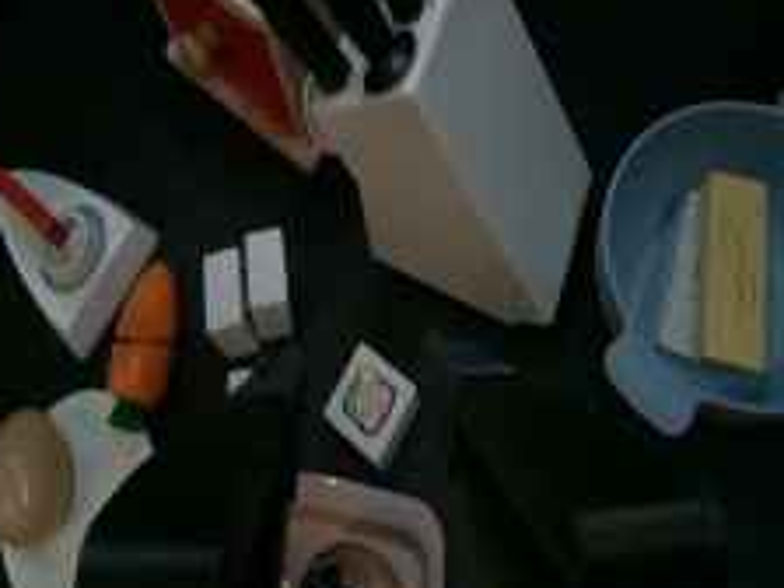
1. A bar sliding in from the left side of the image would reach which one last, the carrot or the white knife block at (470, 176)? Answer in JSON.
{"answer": "the white knife block"}
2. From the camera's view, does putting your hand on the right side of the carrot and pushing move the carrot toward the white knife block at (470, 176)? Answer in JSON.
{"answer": "no"}
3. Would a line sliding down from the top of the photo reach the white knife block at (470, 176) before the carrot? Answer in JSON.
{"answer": "yes"}
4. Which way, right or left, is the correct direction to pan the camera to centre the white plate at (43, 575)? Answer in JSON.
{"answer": "left"}
